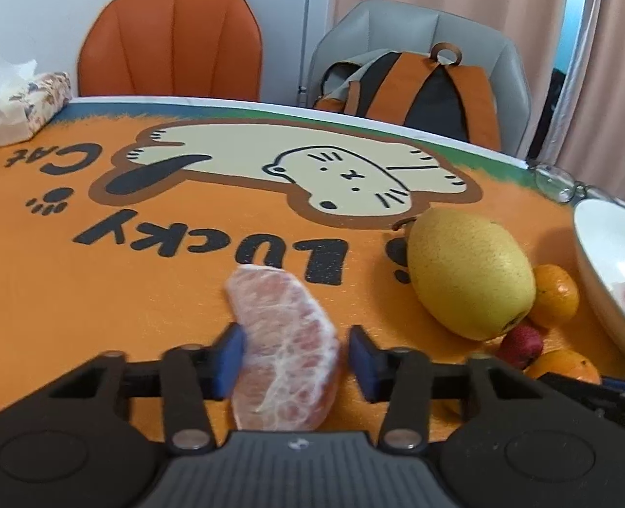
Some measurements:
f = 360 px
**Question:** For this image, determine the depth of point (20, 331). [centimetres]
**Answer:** 14.8cm

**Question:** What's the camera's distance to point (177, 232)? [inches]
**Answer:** 8.8in

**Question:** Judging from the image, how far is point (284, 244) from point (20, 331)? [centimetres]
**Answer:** 16.9cm

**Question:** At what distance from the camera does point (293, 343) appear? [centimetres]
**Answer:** 14.1cm

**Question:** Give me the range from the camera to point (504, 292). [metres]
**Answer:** 0.148m

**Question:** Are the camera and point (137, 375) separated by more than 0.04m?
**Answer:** yep

